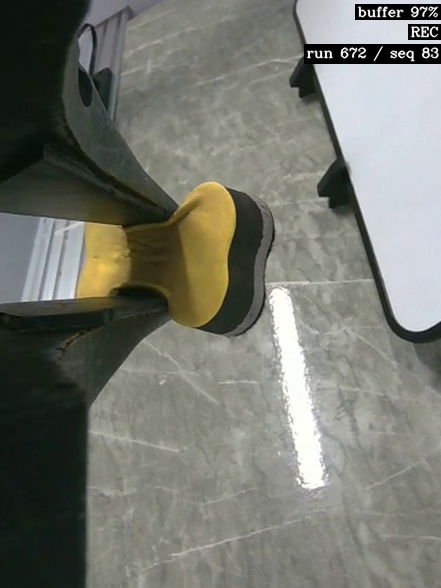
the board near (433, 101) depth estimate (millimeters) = 265
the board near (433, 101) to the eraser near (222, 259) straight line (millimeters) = 220
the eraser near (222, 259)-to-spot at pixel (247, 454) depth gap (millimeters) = 176
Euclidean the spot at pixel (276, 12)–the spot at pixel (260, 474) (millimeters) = 524
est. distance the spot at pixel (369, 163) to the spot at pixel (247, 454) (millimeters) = 202
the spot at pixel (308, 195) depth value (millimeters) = 374
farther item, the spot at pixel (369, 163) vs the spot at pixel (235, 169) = spot at pixel (235, 169)
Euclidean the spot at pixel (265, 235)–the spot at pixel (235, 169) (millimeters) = 330
